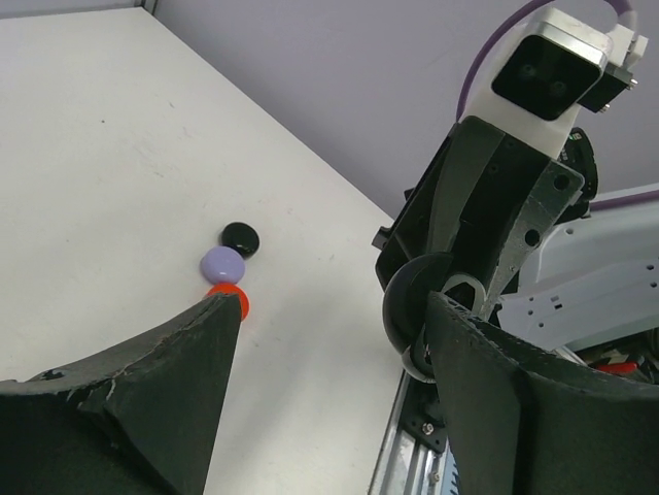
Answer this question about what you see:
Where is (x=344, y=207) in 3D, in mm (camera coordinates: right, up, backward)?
(25, 75, -695)

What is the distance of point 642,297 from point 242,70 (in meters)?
0.704

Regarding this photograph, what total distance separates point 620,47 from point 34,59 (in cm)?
62.3

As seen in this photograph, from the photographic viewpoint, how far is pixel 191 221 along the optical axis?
497 mm

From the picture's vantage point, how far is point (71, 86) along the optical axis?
1.694 feet

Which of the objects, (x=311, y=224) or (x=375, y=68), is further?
(x=375, y=68)

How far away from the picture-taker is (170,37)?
2.312ft

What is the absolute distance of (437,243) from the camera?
193 mm

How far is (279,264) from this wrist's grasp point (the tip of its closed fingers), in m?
0.393

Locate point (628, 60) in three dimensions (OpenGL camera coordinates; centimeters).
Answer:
(14.9, 9.5, -20.0)

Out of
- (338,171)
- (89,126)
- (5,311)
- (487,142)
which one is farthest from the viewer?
(338,171)

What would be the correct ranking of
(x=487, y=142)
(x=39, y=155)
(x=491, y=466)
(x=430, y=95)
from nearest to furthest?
(x=491, y=466) → (x=487, y=142) → (x=39, y=155) → (x=430, y=95)

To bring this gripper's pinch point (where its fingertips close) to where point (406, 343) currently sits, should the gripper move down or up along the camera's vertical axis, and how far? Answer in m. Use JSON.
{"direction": "down", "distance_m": 0.019}

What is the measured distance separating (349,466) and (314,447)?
1.79 inches

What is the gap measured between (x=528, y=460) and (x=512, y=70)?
0.640ft

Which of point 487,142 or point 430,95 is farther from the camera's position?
point 430,95

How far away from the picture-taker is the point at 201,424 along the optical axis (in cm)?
11.1

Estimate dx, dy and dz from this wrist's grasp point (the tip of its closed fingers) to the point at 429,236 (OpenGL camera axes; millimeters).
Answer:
(48, 25, -47)

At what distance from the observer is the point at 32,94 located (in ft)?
1.562

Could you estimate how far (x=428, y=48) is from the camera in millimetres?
630

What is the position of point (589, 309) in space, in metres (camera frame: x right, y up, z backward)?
(0.274, -0.062, -0.422)

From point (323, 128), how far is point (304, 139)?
0.156 feet

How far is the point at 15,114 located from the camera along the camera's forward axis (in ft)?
1.468

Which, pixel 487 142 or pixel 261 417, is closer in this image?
pixel 487 142

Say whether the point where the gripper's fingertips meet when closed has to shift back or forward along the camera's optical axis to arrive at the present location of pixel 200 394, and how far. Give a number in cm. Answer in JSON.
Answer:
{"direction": "back", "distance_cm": 3.9}

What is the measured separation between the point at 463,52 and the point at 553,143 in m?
0.477

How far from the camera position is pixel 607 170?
62.5 centimetres
